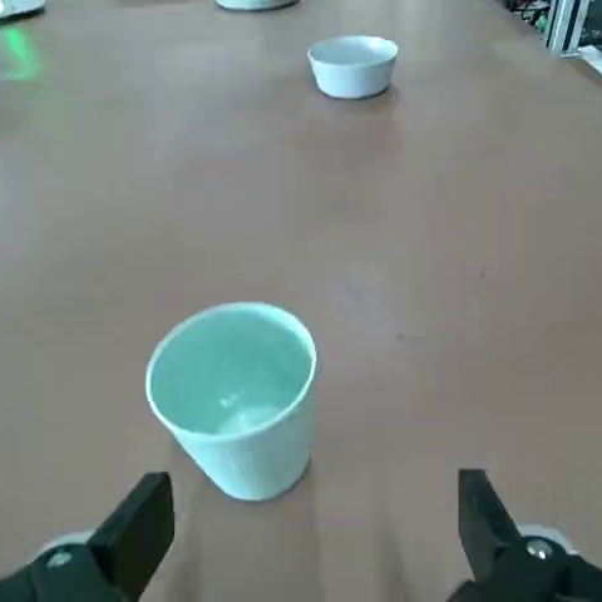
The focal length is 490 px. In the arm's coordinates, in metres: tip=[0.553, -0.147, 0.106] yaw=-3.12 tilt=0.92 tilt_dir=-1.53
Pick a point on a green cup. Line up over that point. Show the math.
Green cup: pixel (235, 399)
Going straight down, the gripper lands at: (337, 578)
Offset right in the image ≈ -0.059 m
Offset up in the image ≈ 0.089 m
Image right, in the arm's axes = (cos(yaw), sin(yaw)) = (cos(-3.12), sin(-3.12)) = (-1.000, -0.022)
Image up, in the arm's axes = (-sin(yaw), cos(yaw)) = (0.022, -1.000)
Move = offset right × image right + offset up × image up = -0.059 × (-1.000, -0.022) + 0.089 × (0.022, -1.000) = (0.061, -0.088) m
Goal = tip + move = (0.553, -0.147) + (0.061, -0.088) = (0.614, -0.235) m
Distance to move = √(0.061² + (-0.088)²) = 0.107 m
Lined up to begin with (within 0.02 m)? 0.107 ≥ 0.02, so no
